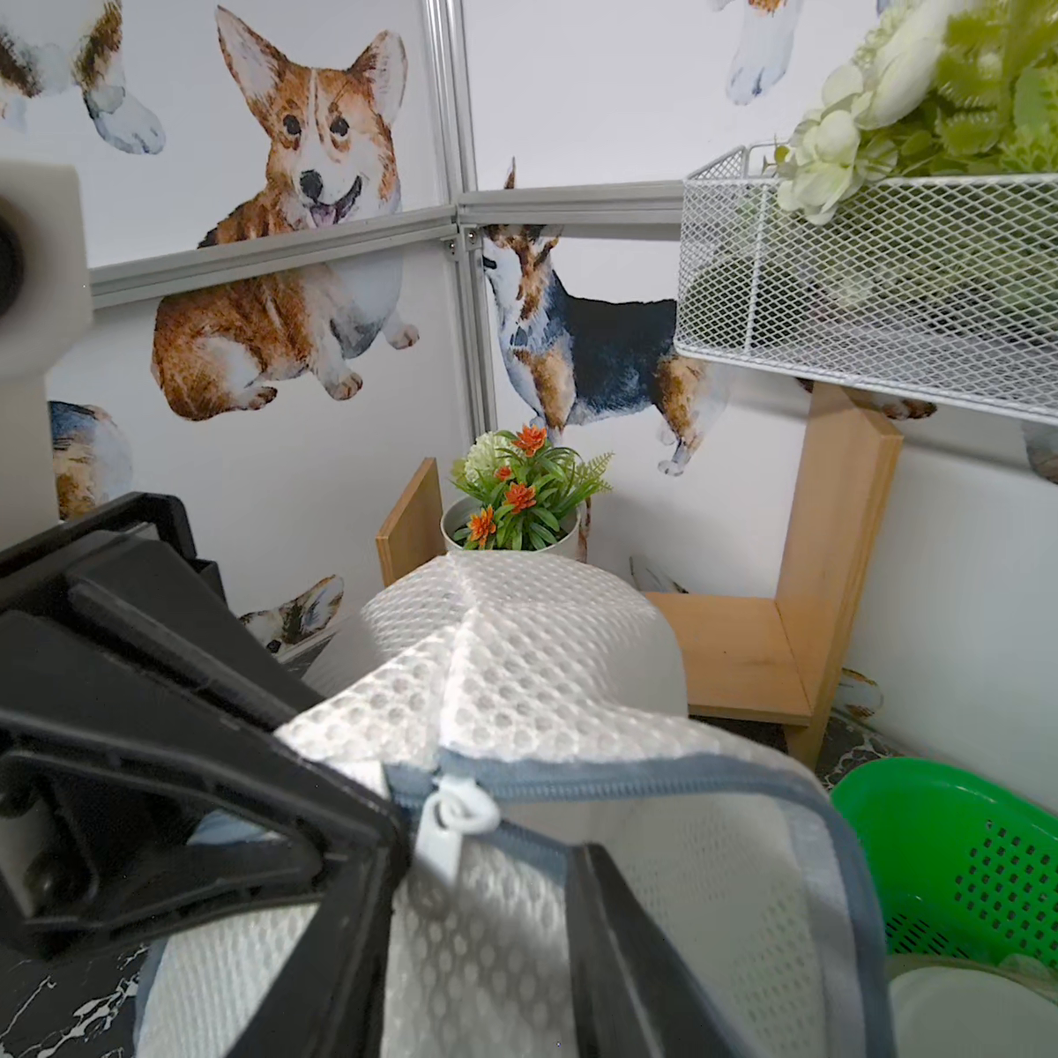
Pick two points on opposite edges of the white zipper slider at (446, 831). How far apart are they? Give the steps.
Physical size ≈ 1.5 cm
Edges: (421, 867), (478, 785)
Size in the image = √((478 − 421)² + (867 − 785)²) = 100 px
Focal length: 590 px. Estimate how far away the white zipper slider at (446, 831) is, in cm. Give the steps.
Distance from the camera = focal length × physical size ÷ size in the image = 590 × 1.5 ÷ 100 = 8.8 cm
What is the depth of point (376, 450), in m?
0.783
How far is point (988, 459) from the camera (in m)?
0.434
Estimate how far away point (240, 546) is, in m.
0.704
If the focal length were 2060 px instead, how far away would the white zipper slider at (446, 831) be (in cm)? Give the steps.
Distance from the camera = focal length × physical size ÷ size in the image = 2060 × 1.5 ÷ 100 = 30.9 cm
